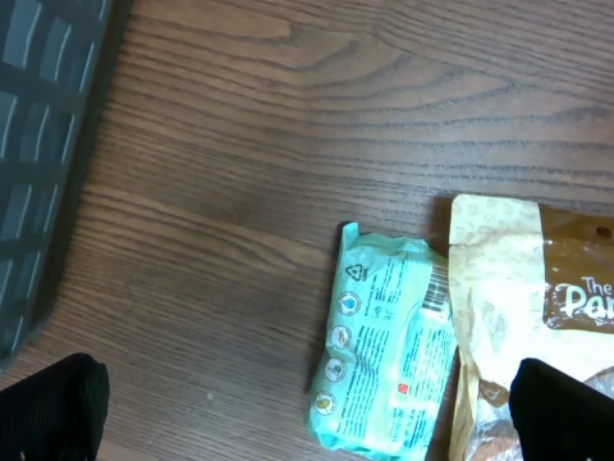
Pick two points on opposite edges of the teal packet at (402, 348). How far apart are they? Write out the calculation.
Actual size ≈ 7.0 cm
Opposite edges: (328, 334), (452, 358)
Size in pixels = √((452 − 328)² + (358 − 334)²) = 126 px
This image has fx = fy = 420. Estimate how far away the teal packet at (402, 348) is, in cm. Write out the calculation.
Depth = focal length × actual size ÷ size in pixels = 420 × 7.0 ÷ 126 = 23.3 cm
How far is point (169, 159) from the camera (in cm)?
25.3
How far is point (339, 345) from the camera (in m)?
0.228
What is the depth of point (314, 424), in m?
0.230
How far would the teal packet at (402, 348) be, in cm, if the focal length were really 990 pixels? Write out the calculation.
Depth = focal length × actual size ÷ size in pixels = 990 × 7.0 ÷ 126 = 55.0 cm
